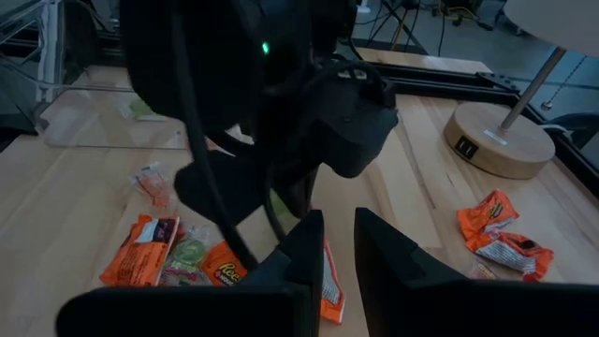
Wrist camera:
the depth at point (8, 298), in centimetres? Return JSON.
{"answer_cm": 22.6}
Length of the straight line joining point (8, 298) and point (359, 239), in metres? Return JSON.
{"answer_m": 0.283}
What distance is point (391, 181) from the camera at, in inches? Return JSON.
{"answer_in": 14.6}
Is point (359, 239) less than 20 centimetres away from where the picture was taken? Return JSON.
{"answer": true}
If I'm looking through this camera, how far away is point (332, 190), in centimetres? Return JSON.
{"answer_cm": 34.7}
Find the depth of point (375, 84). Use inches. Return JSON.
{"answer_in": 8.0}
